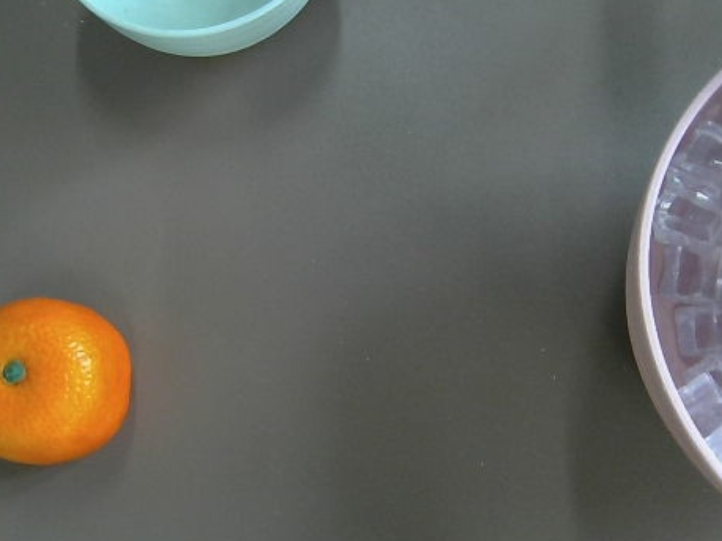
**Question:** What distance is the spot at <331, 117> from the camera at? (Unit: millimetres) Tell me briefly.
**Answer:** The spot at <331, 117> has a depth from the camera of 357mm.

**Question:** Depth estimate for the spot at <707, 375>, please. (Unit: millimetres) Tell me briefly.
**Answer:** From the viewpoint of this photo, the spot at <707, 375> is 280mm away.

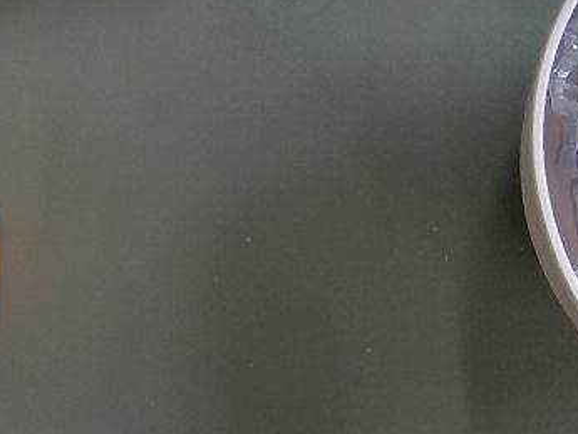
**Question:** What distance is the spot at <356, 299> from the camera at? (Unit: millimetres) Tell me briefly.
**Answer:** The spot at <356, 299> has a depth from the camera of 330mm.

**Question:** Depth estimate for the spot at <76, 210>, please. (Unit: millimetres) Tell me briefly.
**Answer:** From the viewpoint of this photo, the spot at <76, 210> is 334mm away.

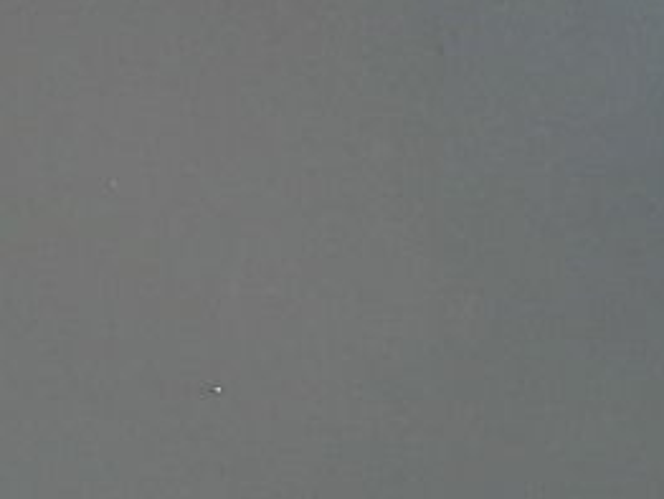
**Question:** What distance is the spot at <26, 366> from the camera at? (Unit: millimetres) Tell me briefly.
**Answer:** The spot at <26, 366> has a depth from the camera of 344mm.

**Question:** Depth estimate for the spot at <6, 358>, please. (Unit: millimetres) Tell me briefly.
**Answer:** From the viewpoint of this photo, the spot at <6, 358> is 342mm away.

